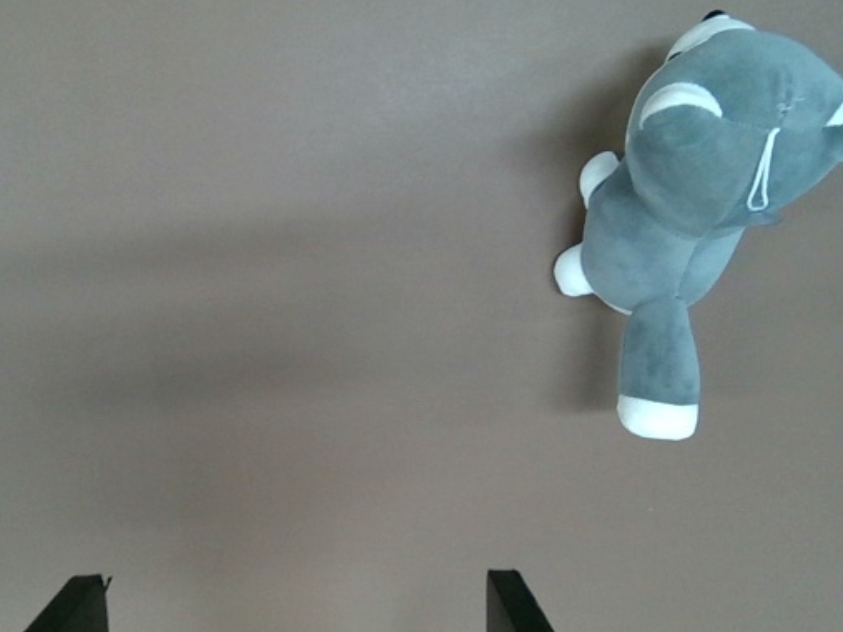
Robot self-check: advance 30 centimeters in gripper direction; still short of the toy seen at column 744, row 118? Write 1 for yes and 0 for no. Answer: 0
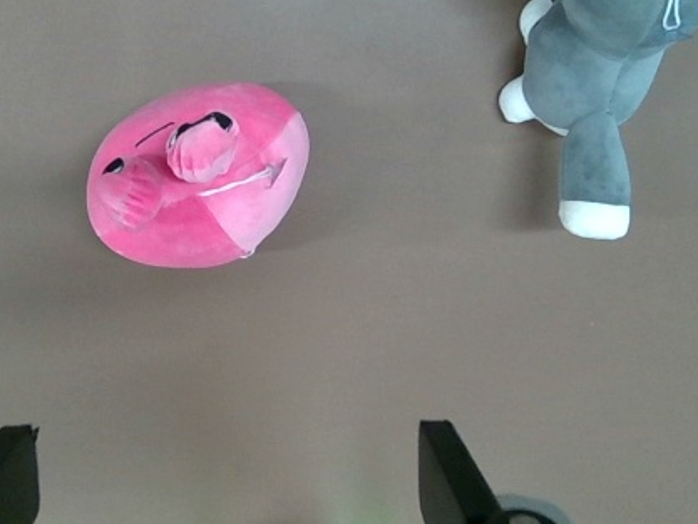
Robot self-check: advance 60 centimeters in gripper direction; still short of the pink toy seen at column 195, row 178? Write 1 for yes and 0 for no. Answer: 0
